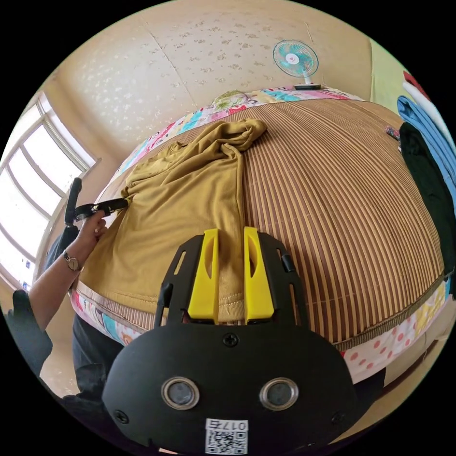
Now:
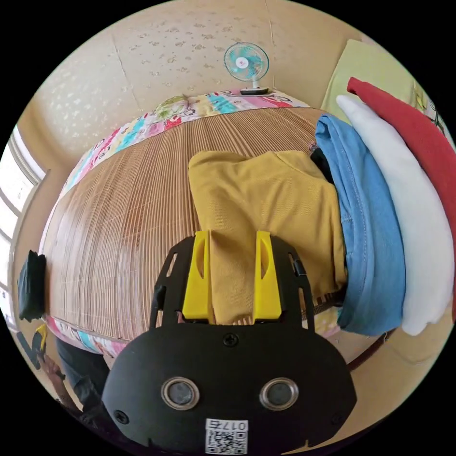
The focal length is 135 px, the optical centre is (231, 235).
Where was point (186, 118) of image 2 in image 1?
[250, 105]
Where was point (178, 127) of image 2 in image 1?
[245, 111]
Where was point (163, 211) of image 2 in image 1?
[259, 165]
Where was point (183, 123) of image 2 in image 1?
[249, 108]
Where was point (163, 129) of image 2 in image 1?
[228, 114]
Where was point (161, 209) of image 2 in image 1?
[256, 164]
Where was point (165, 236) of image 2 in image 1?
[271, 188]
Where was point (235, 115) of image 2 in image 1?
[303, 102]
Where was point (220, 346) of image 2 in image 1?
on the gripper
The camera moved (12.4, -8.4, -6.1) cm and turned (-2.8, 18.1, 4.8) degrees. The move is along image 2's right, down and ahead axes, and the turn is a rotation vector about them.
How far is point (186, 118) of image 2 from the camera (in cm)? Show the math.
In image 1: (250, 105)
Lens distortion: too large to triangulate
Depth by eye ~ 54.6 cm
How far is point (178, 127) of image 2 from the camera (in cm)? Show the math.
In image 1: (245, 111)
Lens distortion: too large to triangulate
Depth by eye ~ 49.2 cm
